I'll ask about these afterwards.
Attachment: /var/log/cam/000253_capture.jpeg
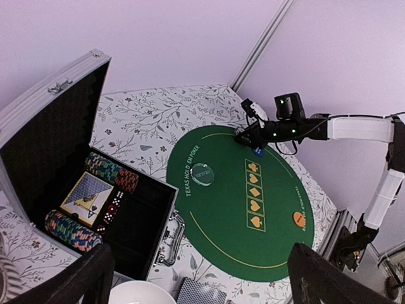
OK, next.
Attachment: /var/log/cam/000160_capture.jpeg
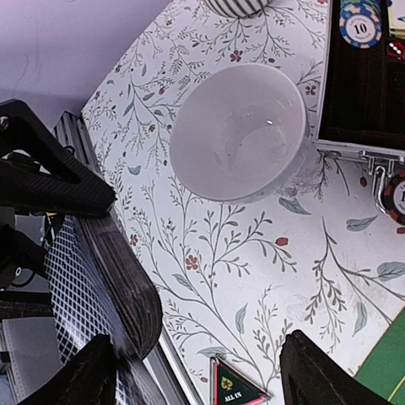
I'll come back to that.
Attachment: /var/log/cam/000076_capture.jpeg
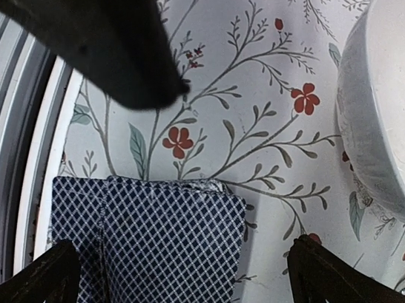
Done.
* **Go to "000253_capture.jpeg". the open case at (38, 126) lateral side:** left
